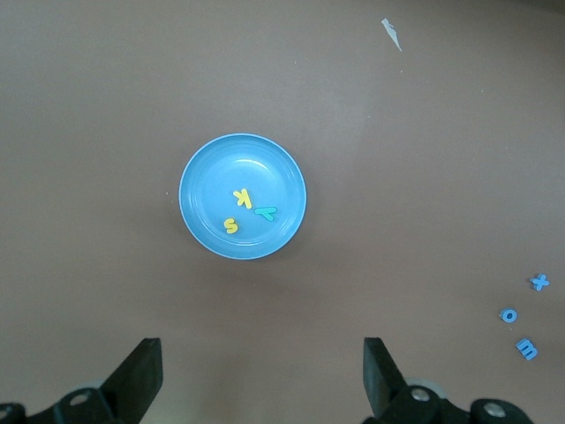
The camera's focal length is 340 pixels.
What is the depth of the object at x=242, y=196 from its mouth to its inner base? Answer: 2.0 cm
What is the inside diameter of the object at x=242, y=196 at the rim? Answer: 18.6 cm
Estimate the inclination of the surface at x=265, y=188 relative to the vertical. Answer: 90 degrees
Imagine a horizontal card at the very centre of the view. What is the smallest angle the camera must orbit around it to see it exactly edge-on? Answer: 81 degrees
